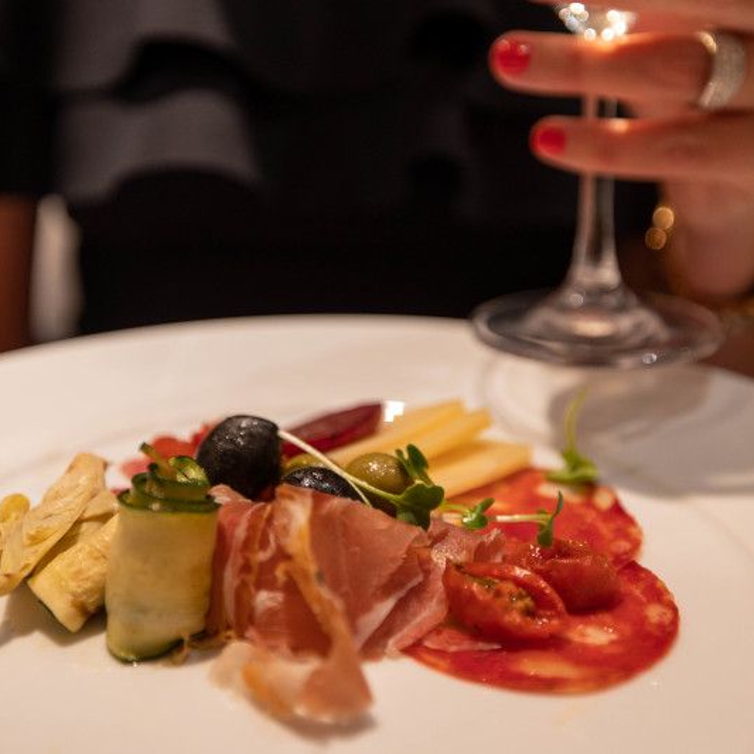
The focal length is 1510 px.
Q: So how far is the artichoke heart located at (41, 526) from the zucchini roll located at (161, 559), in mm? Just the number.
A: 42
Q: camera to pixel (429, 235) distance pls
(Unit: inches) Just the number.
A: 25.8
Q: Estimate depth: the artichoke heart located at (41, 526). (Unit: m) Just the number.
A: 0.381
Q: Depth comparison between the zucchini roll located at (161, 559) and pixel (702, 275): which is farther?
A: pixel (702, 275)
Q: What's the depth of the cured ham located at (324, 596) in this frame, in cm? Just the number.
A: 34.7
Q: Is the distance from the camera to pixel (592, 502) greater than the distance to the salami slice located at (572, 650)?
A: yes
